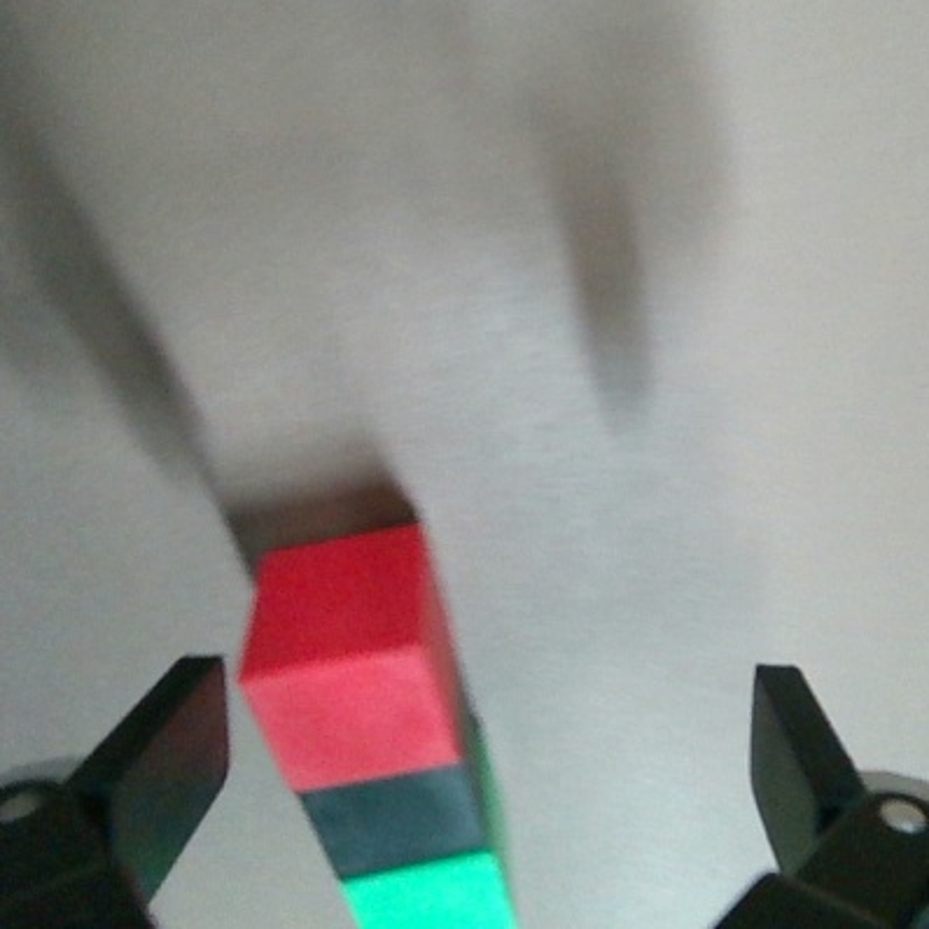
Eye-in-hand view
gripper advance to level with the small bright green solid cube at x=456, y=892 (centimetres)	1.0
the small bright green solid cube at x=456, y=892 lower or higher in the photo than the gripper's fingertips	lower
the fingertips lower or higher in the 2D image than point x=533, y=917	higher
